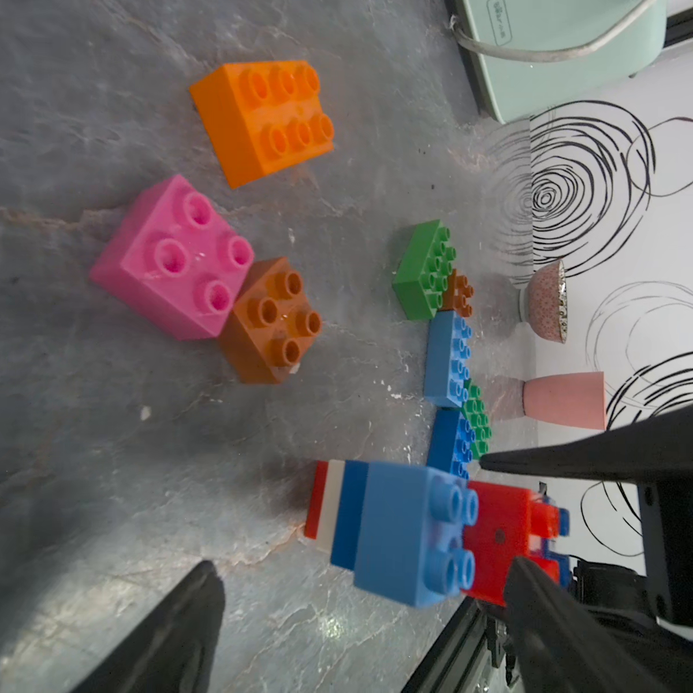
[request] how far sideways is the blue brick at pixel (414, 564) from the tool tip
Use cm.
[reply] right 1.4 centimeters
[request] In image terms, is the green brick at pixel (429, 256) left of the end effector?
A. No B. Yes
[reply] A. No
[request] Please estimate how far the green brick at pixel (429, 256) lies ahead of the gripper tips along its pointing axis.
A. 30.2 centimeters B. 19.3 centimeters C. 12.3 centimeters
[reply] B. 19.3 centimeters
